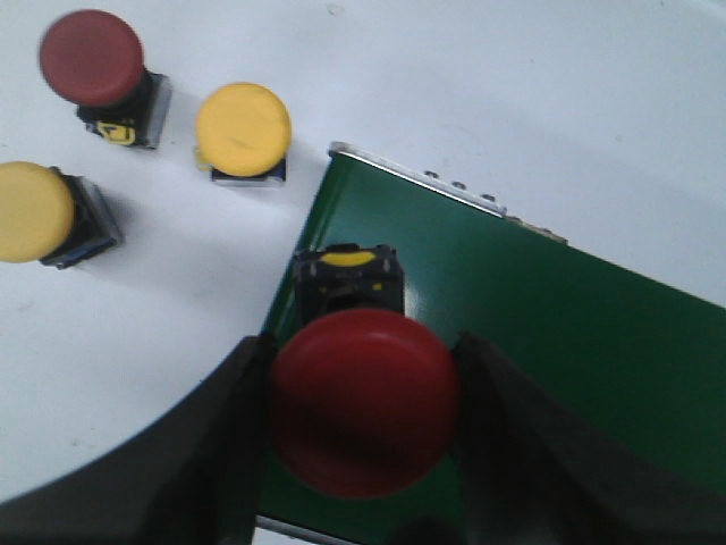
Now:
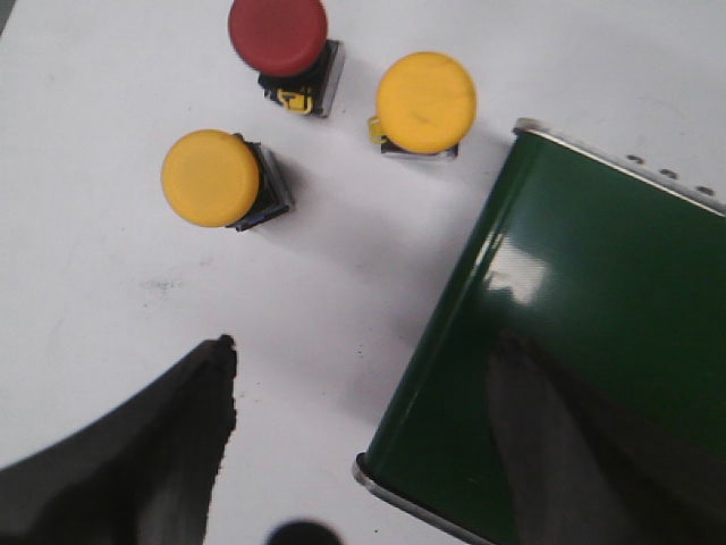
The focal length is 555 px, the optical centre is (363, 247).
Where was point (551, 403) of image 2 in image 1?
on the gripper
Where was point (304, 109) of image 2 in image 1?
[126, 140]
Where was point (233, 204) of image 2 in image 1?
[43, 237]
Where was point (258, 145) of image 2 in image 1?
[79, 179]
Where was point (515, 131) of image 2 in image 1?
[329, 153]
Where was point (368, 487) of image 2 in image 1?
hidden
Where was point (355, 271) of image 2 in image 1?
[194, 300]
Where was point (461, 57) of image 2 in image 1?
[283, 92]
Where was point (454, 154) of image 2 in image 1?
[282, 179]
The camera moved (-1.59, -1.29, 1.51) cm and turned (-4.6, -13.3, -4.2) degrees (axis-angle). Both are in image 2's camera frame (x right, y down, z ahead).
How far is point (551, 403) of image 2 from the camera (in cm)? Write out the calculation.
Same point in image 1: it moves with the camera, so can't triangulate
Depth by eye ≈ 9.3 cm
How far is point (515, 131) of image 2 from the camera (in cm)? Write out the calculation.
Same point in image 1: (329, 153)
Lens distortion: small
Without the rotation = (329, 153) rotated by (4.6, 13.3, 4.2) degrees = (468, 107)
Parallax in x = 468 - 515 = -47 px
Pixels from centre = 468 - 363 = 105 px
Depth = (focal length * move right - pixels from centre * move ahead) / parallax = (555 * (-1.59) - 105 * 1.51) / (-47) = (-882.45 - 158.55) / (-47) = -1041 / (-47) = 22.1 cm
